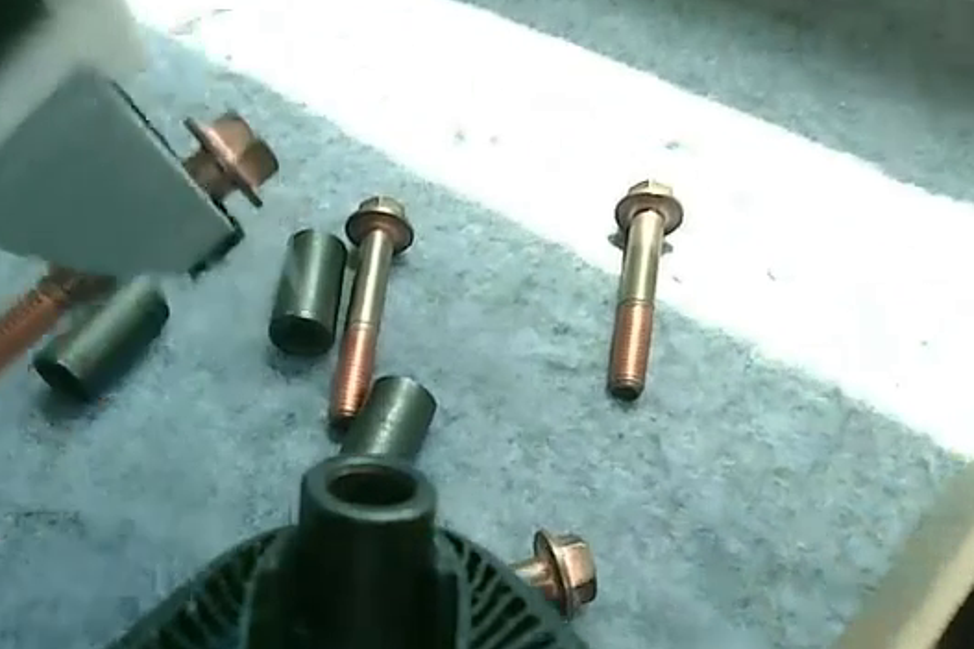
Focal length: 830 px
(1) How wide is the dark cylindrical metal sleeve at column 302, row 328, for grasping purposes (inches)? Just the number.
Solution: 0.7
